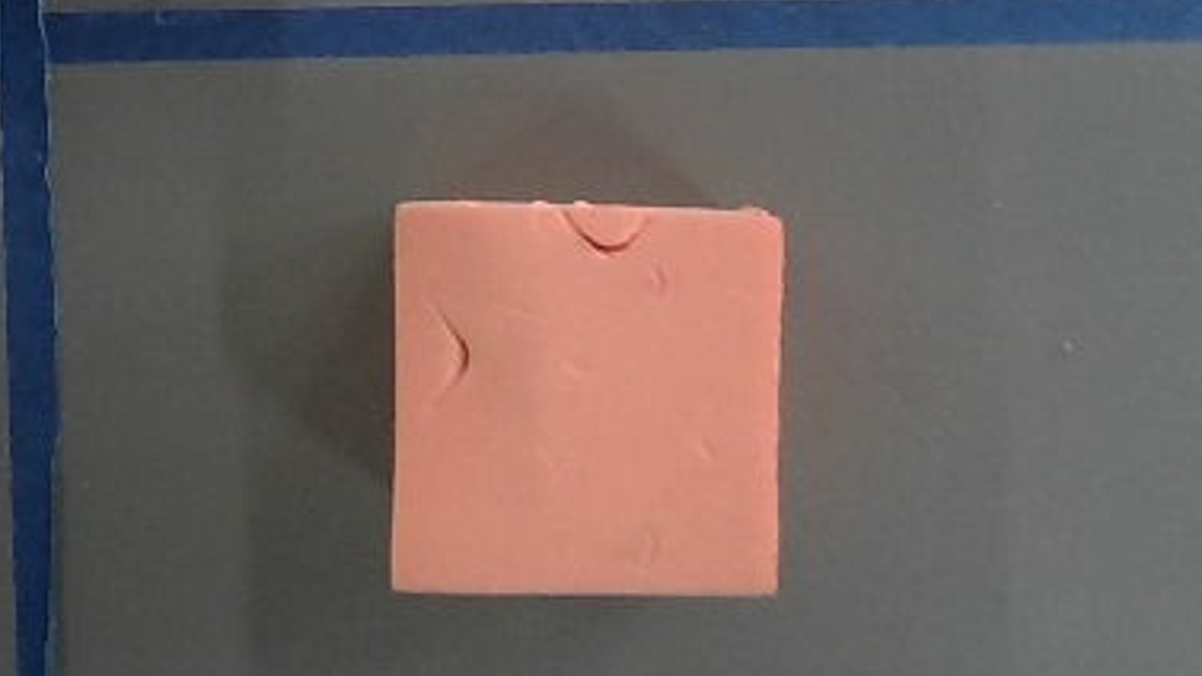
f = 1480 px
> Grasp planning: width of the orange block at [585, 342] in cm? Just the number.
5.9
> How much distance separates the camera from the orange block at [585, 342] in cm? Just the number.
22.9
